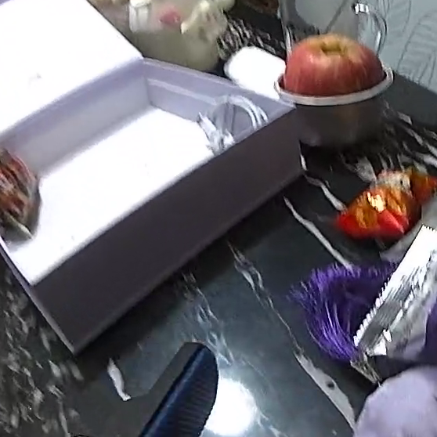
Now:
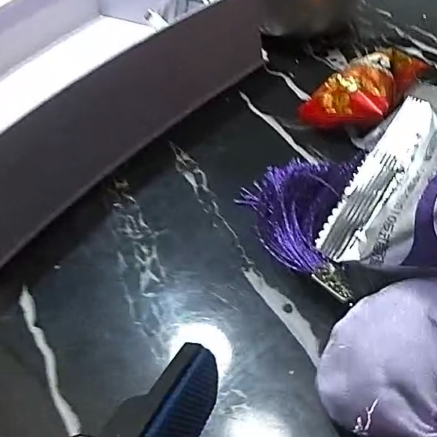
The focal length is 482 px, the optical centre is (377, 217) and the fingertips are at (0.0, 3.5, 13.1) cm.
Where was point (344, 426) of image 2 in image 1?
out of view
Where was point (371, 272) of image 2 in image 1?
[394, 361]
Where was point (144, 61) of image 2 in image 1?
[205, 180]
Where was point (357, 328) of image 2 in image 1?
[383, 402]
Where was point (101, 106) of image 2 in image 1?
[170, 214]
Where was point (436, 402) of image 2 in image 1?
out of view
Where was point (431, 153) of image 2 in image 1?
out of view
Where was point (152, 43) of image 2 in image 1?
[212, 165]
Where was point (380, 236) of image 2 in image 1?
[401, 337]
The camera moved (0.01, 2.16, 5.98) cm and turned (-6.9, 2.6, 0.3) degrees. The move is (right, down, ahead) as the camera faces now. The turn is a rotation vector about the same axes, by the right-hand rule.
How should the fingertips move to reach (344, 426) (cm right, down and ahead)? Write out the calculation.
Same point in image 1: out of view, so can't triangulate
Estimated depth ≈ 14.0 cm
Right of the camera ≈ -1.0 cm
Down from the camera ≈ 6.5 cm
From the fingertips = (right, down, depth) - fingertips = (-1.0, 6.5, 14.0) - (0.0, 3.5, 13.1) = (-1.0, 3.0, 0.9) cm
Between the fingers? no
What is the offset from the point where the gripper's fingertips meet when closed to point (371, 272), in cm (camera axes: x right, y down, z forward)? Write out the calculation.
Same point in image 1: (394, 361)
Lens distortion: too large to triangulate
Estimated depth ≈ 16.3 cm
Right of the camera = (x - centre x) · depth / focal length = (371 - 377) · 16.3 / 482 = -0.2 cm
Down from the camera = (y - centre y) · depth / focal length = (272 - 217) · 16.3 / 482 = 1.9 cm
From the fingertips = (right, down, depth) - fingertips = (-0.2, 1.9, 16.3) - (0.0, 3.5, 13.1) = (-0.2, -1.6, 3.2) cm
Between the fingers? no
